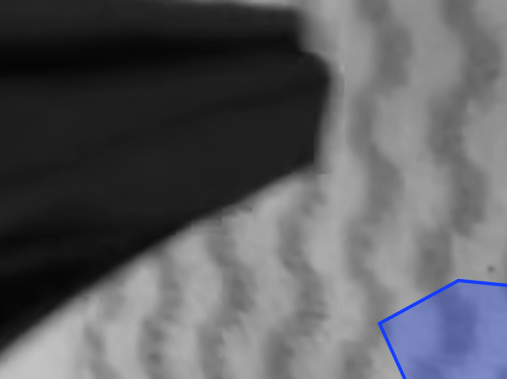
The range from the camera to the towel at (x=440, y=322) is 20.5 centimetres.
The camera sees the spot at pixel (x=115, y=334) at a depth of 23.1 centimetres.
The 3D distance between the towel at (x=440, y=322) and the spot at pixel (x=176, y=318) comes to 5.3 centimetres.
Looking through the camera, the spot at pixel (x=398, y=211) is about 20.8 centimetres away.
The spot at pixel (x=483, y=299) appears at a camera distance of 20.3 centimetres.
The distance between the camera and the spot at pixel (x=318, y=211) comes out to 21.4 centimetres.
